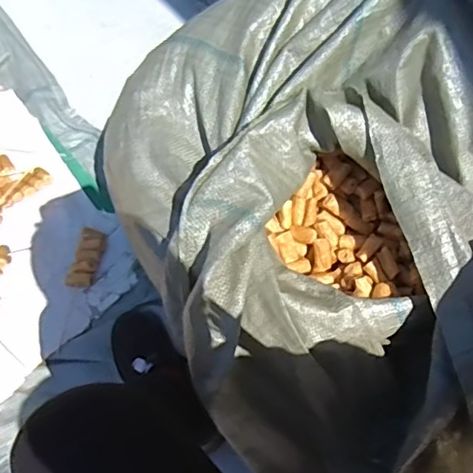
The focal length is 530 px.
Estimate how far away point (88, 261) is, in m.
0.882
